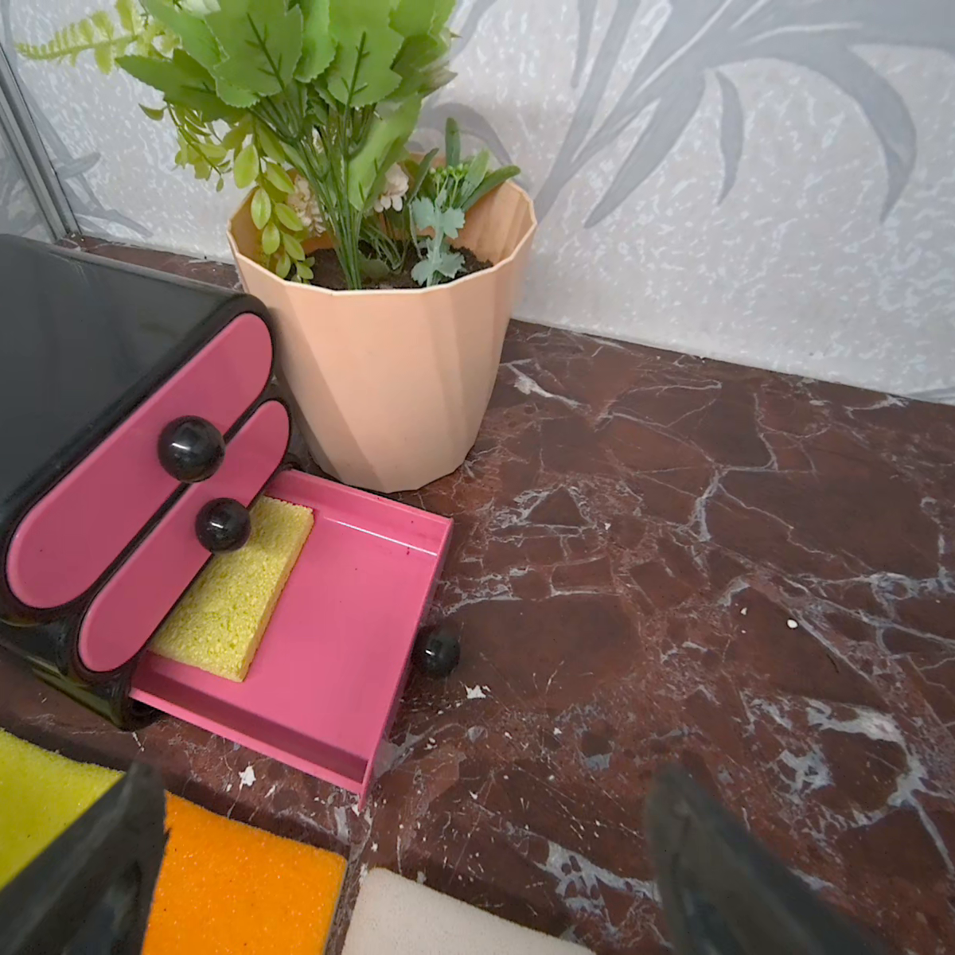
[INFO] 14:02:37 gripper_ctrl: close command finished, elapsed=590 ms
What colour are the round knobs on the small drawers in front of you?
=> Black
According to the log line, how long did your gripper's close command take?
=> The close command took 590 ms.
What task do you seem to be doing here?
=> Putting sponges in a drawer
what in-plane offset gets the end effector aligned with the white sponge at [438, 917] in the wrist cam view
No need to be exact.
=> right by 17 millimeters, down by 188 millimeters
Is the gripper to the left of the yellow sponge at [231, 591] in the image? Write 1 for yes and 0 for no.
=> 0
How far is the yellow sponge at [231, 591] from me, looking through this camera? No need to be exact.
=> 351 millimeters
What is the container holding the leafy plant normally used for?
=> It is a pot used for holding and growing or displaying plants.
